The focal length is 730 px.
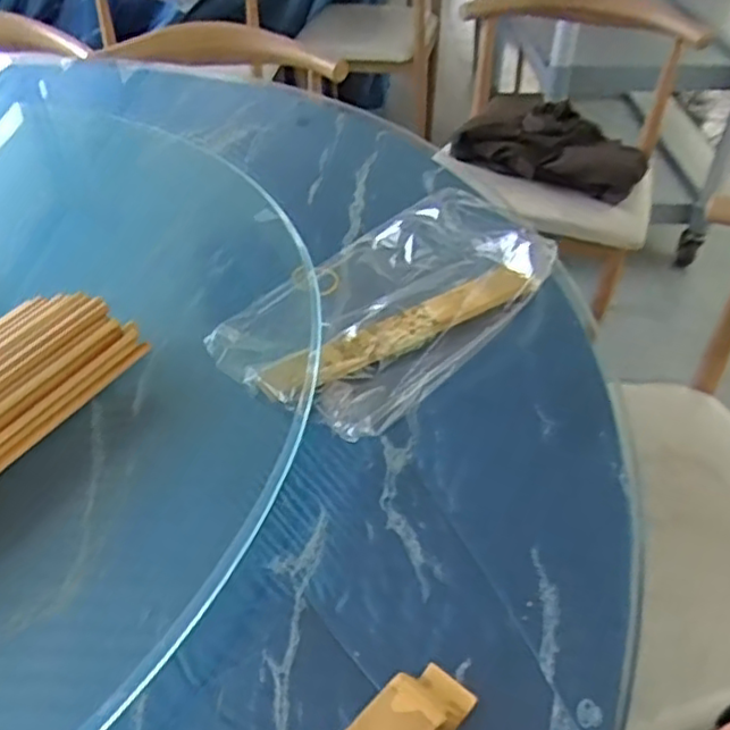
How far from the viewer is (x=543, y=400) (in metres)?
0.558

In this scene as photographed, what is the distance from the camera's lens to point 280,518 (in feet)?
1.542

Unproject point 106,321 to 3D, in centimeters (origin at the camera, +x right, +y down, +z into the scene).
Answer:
(-18.6, -3.1, 52.4)

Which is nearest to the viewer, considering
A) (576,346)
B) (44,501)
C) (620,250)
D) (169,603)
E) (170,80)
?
(169,603)

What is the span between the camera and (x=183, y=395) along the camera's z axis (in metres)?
0.547

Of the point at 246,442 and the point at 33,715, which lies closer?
the point at 33,715

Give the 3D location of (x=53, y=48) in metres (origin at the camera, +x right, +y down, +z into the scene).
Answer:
(-0.578, -0.587, 1.369)

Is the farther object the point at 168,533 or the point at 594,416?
the point at 594,416

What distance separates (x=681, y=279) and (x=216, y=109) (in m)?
1.317

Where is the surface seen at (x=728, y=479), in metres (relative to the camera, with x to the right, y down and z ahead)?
(0.453, 0.143, 0.921)

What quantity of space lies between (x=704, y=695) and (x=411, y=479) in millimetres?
422

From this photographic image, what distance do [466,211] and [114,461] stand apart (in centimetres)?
37.2

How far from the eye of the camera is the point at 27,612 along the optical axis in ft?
1.393

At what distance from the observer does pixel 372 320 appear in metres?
0.617

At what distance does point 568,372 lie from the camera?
0.583 m

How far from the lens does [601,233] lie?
1363 mm

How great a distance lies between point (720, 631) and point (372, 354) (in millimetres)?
504

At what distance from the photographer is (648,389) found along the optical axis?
100.7cm

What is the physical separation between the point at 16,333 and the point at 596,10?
146.2 cm

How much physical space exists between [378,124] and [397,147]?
6.7cm

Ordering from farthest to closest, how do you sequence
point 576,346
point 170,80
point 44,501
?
1. point 170,80
2. point 576,346
3. point 44,501

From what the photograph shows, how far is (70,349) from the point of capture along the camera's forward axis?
1.672 ft
